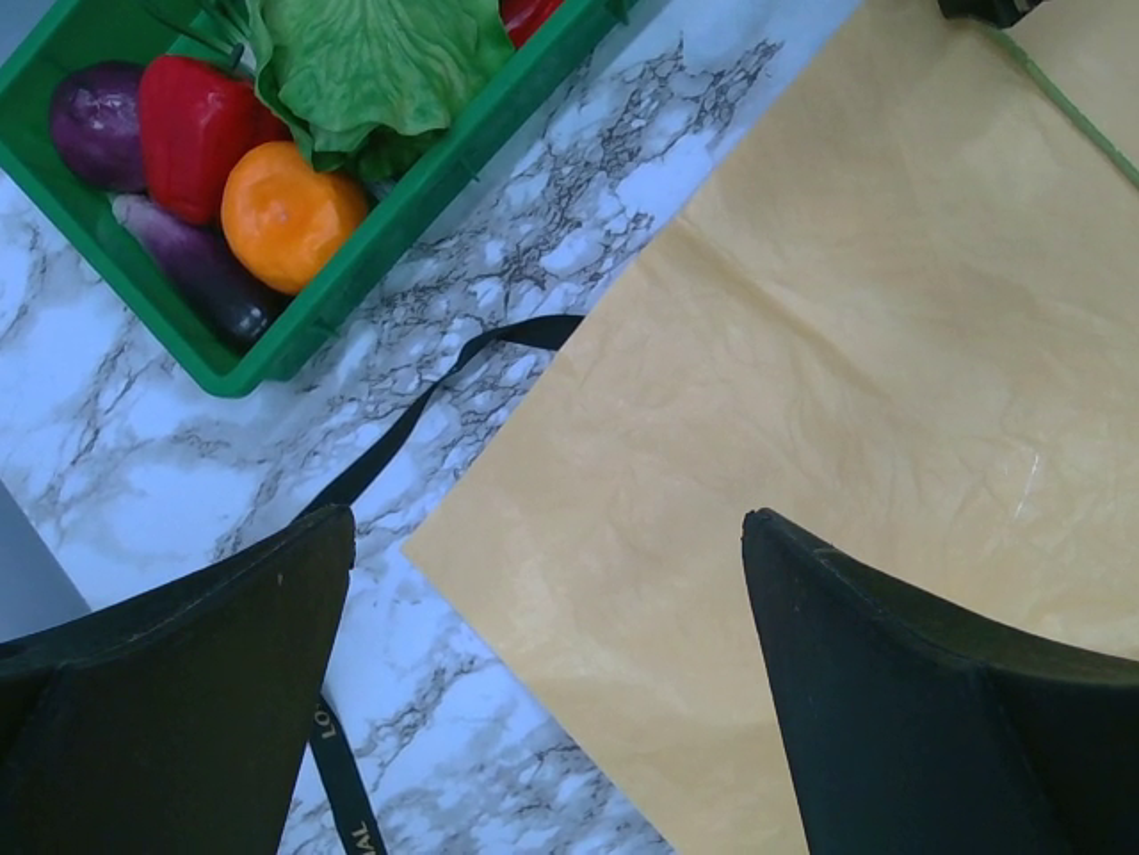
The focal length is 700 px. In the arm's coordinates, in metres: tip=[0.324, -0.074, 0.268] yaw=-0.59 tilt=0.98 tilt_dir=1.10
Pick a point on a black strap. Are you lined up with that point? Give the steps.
Black strap: at (547, 330)
Where the gripper would land, going straight down: (636, 511)
Gap right in the picture: about -0.051 m
Gap up in the picture: about 0.105 m
Picture right, in the arm's axes = (cos(yaw), sin(yaw)) = (cos(-0.59), sin(-0.59)) = (0.831, -0.556)
Picture up, in the arm's axes = (-sin(yaw), cos(yaw)) = (0.556, 0.831)
Move = gap right * picture right + gap up * picture up = -0.051 * (0.831, -0.556) + 0.105 * (0.556, 0.831) = (0.016, 0.116) m
Goal = tip + move = (0.324, -0.074) + (0.016, 0.116) = (0.340, 0.042) m
Length of the move = sqrt(0.016^2 + 0.116^2) = 0.117 m
Lined up (within 0.02 m)? 0.117 >= 0.02, so no
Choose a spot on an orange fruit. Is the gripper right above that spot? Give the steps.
Orange fruit: at (290, 214)
Where the gripper would land, going straight down: (636, 511)
Gap right in the picture: about -0.180 m
Gap up in the picture: about 0.159 m
Picture right, in the arm's axes = (cos(yaw), sin(yaw)) = (cos(-0.59), sin(-0.59)) = (0.831, -0.556)
Picture up, in the arm's axes = (-sin(yaw), cos(yaw)) = (0.556, 0.831)
Move = gap right * picture right + gap up * picture up = -0.180 * (0.831, -0.556) + 0.159 * (0.556, 0.831) = (-0.061, 0.232) m
Goal = tip + move = (0.324, -0.074) + (-0.061, 0.232) = (0.263, 0.158) m
Length of the move = sqrt((-0.061)^2 + 0.232^2) = 0.240 m
Lined up (within 0.02 m)? 0.240 >= 0.02, so no
